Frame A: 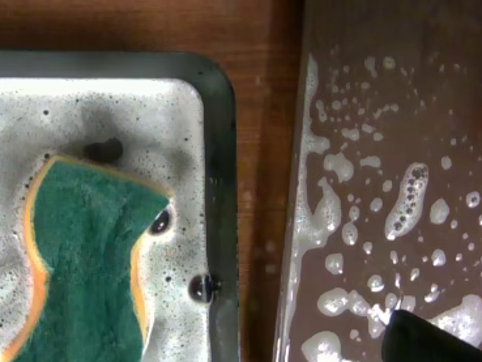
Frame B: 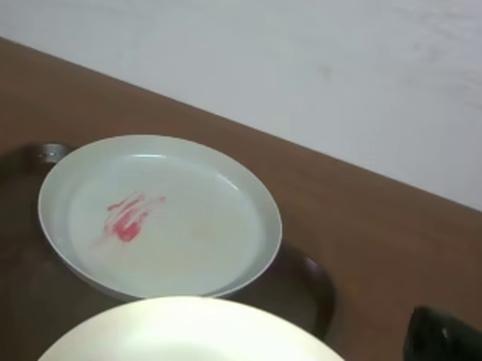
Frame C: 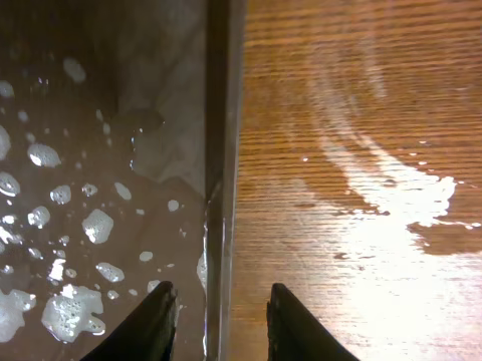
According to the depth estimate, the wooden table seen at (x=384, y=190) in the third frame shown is 6in from the camera.
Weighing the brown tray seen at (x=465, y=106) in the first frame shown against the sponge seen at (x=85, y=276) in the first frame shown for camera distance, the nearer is the sponge.
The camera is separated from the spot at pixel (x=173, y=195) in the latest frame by 6in.
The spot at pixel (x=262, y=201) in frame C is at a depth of 6in.
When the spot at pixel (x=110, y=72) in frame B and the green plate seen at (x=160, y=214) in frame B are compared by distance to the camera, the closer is the green plate seen at (x=160, y=214) in frame B.
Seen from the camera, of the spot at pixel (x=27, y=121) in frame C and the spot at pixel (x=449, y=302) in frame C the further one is the spot at pixel (x=449, y=302) in frame C.
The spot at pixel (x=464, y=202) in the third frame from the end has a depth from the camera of 13in.
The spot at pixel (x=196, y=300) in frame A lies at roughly 10in from the camera.
